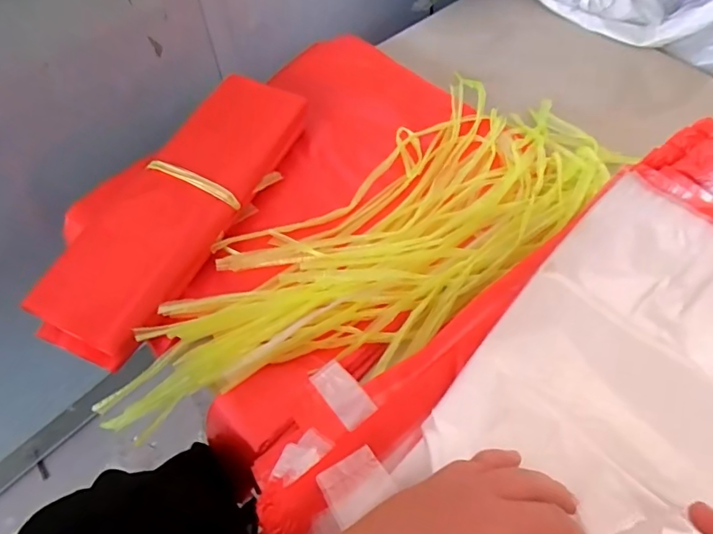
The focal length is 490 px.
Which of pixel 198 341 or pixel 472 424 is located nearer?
pixel 472 424

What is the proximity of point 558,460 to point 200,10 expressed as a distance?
60.0 cm

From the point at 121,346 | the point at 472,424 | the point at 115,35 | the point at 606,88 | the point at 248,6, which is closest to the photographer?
the point at 472,424

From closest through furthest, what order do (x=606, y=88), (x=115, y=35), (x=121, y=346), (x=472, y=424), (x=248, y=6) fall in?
1. (x=472, y=424)
2. (x=121, y=346)
3. (x=115, y=35)
4. (x=248, y=6)
5. (x=606, y=88)

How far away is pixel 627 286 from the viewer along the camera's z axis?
1.197 ft

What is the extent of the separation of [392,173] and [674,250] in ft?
0.961

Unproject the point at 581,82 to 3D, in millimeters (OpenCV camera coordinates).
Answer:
(366, -301, 789)

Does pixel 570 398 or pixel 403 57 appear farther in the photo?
pixel 403 57

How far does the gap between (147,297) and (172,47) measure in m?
0.321

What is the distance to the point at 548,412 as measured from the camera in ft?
1.097

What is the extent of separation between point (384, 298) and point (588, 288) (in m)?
0.175

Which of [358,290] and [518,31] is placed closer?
[358,290]

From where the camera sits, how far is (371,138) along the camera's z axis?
617mm

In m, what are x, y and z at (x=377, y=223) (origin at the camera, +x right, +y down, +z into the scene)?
(0.023, -0.048, 0.533)

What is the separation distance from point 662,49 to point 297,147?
0.598 m

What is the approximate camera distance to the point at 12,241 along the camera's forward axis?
2.709 ft

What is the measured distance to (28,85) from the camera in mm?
617

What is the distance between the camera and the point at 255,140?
574mm

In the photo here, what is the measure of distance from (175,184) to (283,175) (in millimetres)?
122

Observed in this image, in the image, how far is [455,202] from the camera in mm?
524

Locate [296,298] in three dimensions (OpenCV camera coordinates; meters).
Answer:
(-0.057, 0.030, 0.460)

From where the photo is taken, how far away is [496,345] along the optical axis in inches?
14.01

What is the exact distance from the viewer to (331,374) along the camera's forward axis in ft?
1.253
